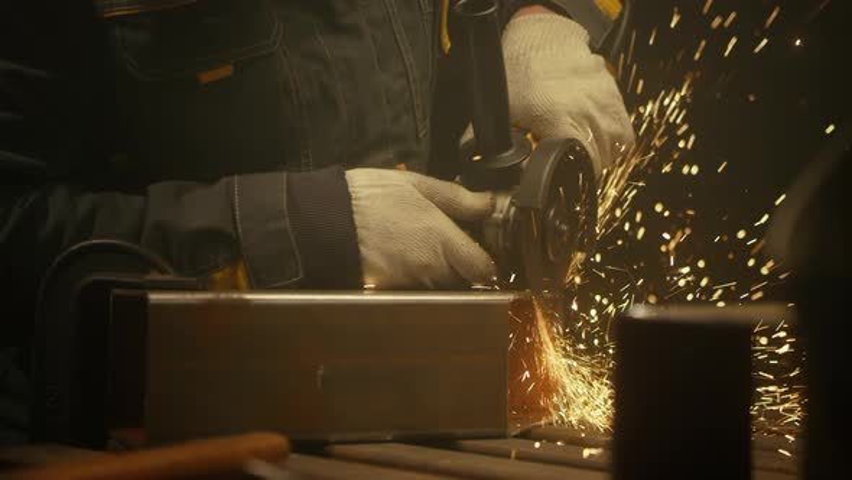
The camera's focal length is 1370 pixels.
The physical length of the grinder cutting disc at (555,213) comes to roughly 11.6 cm.
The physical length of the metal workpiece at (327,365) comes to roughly 23.6 cm.
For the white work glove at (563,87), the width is 10.6 cm.
